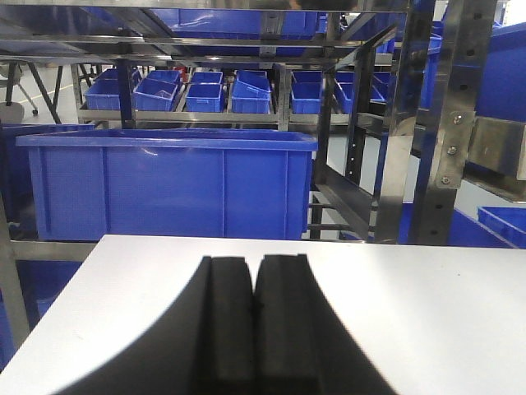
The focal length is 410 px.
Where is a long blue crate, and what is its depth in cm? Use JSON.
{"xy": [164, 186], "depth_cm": 63.8}
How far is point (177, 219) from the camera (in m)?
0.650
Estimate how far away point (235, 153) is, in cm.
62.3
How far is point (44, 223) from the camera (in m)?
0.659
